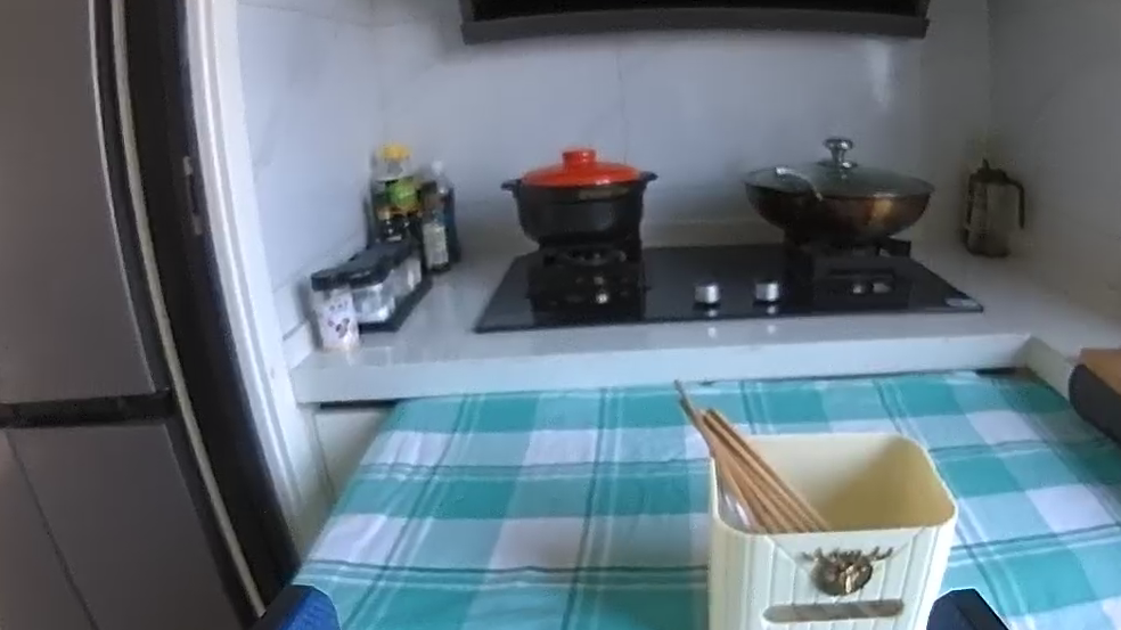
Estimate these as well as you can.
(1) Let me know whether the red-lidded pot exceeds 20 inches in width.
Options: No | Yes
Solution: No
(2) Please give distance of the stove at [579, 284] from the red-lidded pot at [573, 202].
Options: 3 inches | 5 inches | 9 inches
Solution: 5 inches
